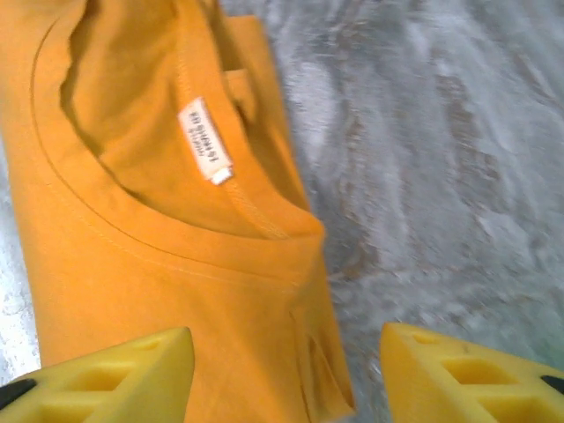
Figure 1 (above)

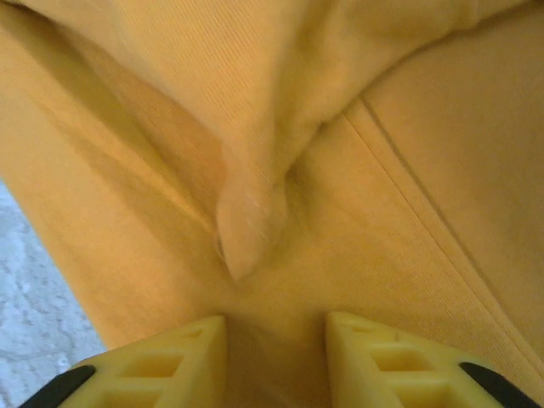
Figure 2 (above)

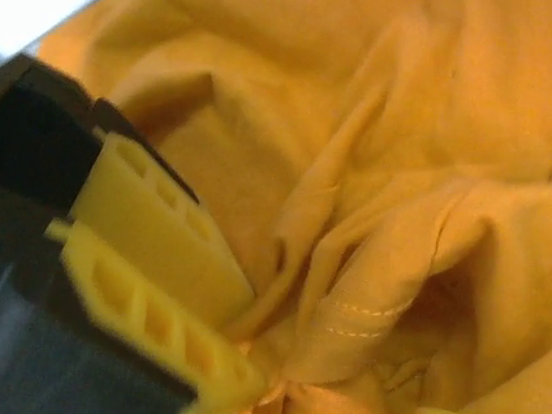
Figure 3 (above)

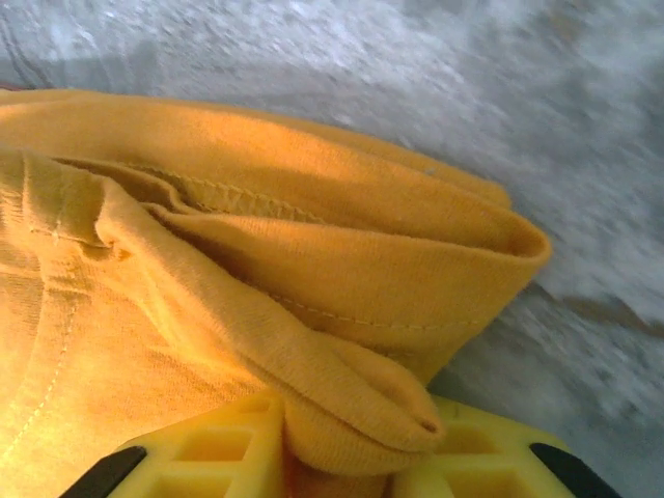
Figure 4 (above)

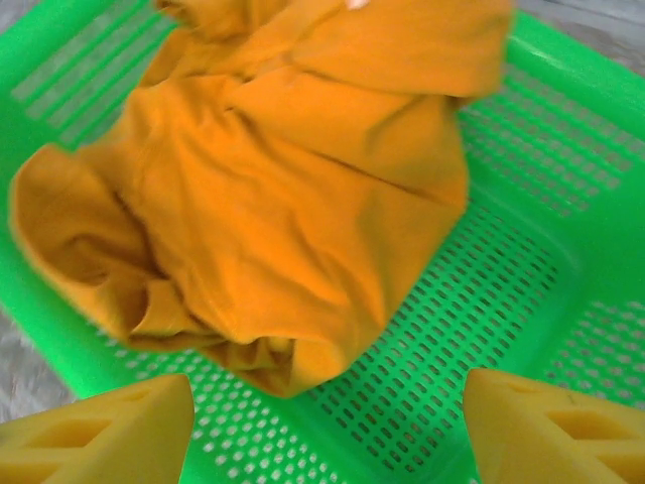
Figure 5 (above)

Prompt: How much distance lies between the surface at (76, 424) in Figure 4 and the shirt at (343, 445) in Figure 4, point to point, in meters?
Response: In the real scene, the surface at (76, 424) in Figure 4 and the shirt at (343, 445) in Figure 4 are separated by 0.078 m, point to point.

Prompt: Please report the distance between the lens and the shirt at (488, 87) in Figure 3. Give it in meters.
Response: The camera depth at the shirt at (488, 87) in Figure 3 is 0.135 m.

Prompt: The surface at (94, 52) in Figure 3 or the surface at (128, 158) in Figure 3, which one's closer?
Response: When the surface at (128, 158) in Figure 3 and the surface at (94, 52) in Figure 3 are compared by distance to the camera, the closer is the surface at (128, 158) in Figure 3.

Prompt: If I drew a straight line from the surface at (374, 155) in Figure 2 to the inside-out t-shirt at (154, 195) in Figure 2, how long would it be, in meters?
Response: The surface at (374, 155) in Figure 2 and the inside-out t-shirt at (154, 195) in Figure 2 sit about 0.065 m from each other.

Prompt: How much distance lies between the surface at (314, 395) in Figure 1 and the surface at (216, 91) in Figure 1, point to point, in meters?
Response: The surface at (216, 91) in Figure 1 lies at a distance from the surface at (314, 395) in Figure 1 of about 0.164 m.

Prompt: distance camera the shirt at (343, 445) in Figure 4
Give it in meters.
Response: The range from the camera to the shirt at (343, 445) in Figure 4 is 0.063 m.

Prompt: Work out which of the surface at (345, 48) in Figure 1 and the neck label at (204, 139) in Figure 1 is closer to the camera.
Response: Between the surface at (345, 48) in Figure 1 and the neck label at (204, 139) in Figure 1, the lens is nearest to the neck label at (204, 139) in Figure 1.

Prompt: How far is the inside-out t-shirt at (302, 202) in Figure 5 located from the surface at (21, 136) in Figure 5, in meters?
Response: The real-world distance between the inside-out t-shirt at (302, 202) in Figure 5 and the surface at (21, 136) in Figure 5 is approximately 0.177 m.

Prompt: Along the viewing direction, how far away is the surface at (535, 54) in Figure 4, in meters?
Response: The depth of the surface at (535, 54) in Figure 4 is 0.065 m.

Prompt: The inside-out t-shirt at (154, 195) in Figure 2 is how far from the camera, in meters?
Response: Along the camera's viewing axis, the inside-out t-shirt at (154, 195) in Figure 2 is 0.097 m out.

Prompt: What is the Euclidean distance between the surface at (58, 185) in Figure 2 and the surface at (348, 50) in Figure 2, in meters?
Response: Taking depth into account, the surface at (58, 185) in Figure 2 and the surface at (348, 50) in Figure 2 are 0.095 m apart.

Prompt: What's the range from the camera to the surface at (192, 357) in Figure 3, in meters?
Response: The surface at (192, 357) in Figure 3 is at a depth of 0.102 m.

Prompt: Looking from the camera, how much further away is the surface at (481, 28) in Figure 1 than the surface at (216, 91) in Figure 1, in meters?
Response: The distance from the camera to the surface at (481, 28) in Figure 1 exceeds that to the surface at (216, 91) in Figure 1 by 0.126 m.

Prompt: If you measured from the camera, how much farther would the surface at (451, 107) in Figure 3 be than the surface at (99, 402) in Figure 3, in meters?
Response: The distance from the camera to the surface at (451, 107) in Figure 3 minus the distance to the surface at (99, 402) in Figure 3 comes out to 0.056 m.

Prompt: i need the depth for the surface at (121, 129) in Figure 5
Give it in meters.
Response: The depth of the surface at (121, 129) in Figure 5 is 0.250 m.

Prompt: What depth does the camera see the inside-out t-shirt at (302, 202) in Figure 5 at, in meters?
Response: The distance from the camera to the inside-out t-shirt at (302, 202) in Figure 5 is 0.221 m.

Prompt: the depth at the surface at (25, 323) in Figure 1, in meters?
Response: The distance between the lens and the surface at (25, 323) in Figure 1 is 0.190 m.

